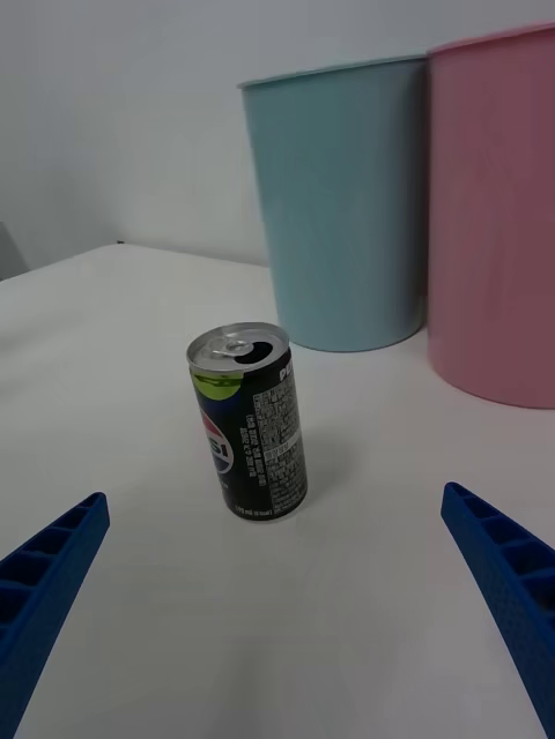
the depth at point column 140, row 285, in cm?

65.3 cm

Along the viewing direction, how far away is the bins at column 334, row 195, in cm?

34.1 cm

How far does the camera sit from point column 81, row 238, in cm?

102.1 cm

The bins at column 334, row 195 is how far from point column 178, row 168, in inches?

17.2 in

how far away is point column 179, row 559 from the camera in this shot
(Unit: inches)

9.7 in

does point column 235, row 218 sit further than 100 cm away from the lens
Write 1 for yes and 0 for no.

0

